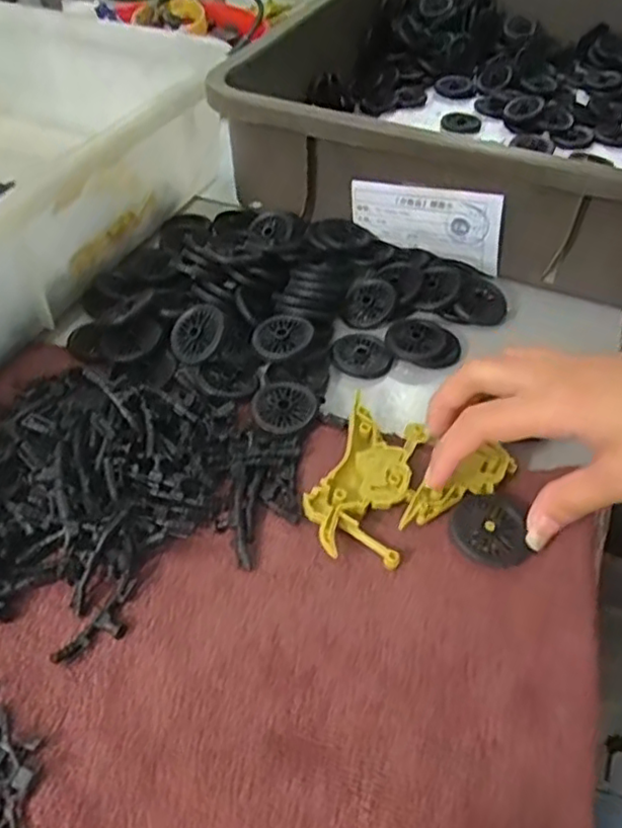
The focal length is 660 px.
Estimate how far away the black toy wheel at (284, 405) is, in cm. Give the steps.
Edge pixels: (250, 408), (318, 408)
Real span ~ 3.8 cm
Apparent span = 318 - 250 = 68 px
Depth = focal length * real span / apparent span = 660 * 3.8 / 68 = 36.9 cm
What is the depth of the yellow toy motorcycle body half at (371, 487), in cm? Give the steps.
Edge pixels: (360, 395), (325, 552)
Real span ~ 8.3 cm
Apparent span = sqrt((360 - 325)**2 + (552 - 395)**2) = 161 px
Depth = focal length * real span / apparent span = 660 * 8.3 / 161 = 34.0 cm
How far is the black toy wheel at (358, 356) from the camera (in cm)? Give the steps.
Edge pixels: (330, 356), (392, 356)
Real span ~ 3.9 cm
Apparent span = 392 - 330 = 62 px
Depth = focal length * real span / apparent span = 660 * 3.9 / 62 = 41.5 cm
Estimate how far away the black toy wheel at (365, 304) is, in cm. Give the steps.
Edge pixels: (343, 304), (396, 304)
Real span ~ 3.5 cm
Apparent span = 396 - 343 = 53 px
Depth = focal length * real span / apparent span = 660 * 3.5 / 53 = 43.6 cm
